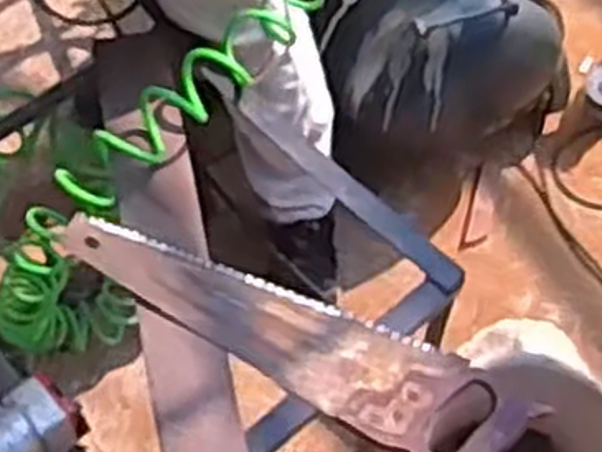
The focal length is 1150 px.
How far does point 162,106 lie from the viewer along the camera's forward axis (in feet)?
3.77

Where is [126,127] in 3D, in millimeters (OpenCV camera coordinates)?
(-175, -98, 1146)

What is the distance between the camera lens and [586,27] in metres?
1.78

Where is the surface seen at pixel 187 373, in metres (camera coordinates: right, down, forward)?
(-0.103, 0.133, 1.043)

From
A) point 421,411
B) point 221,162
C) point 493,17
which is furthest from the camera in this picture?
point 221,162

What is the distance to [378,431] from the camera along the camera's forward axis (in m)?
1.03

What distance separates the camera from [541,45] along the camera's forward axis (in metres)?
1.45

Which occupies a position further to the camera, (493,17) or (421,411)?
(493,17)

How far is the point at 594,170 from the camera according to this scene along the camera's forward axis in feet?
5.33

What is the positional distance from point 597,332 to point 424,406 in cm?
57.8

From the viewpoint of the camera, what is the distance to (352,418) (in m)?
1.03

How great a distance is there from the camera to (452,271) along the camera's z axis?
3.581 feet

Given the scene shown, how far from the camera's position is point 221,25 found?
1.16 metres

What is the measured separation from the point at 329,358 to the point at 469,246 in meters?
0.56

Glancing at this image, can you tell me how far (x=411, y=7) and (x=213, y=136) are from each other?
1.205 ft

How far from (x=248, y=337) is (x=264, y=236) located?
0.50 metres

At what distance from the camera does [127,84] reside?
1.16 meters

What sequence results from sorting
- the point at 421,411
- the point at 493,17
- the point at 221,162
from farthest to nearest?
the point at 221,162, the point at 493,17, the point at 421,411

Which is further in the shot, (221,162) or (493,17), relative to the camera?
(221,162)

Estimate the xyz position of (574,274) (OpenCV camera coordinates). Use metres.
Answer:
(0.373, 0.066, 1.567)

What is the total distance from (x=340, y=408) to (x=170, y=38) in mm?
420

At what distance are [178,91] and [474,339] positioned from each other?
566 mm
